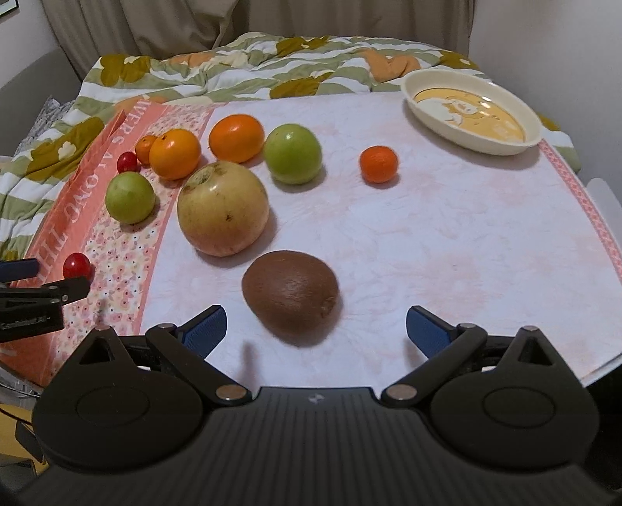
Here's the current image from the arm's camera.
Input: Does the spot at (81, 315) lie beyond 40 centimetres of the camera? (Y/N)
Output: N
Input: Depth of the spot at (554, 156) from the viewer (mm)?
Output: 277 millimetres
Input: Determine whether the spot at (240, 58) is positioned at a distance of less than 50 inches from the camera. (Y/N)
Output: Y
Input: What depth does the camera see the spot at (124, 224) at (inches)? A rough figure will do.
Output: 10 inches
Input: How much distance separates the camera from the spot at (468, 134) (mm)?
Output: 254 millimetres
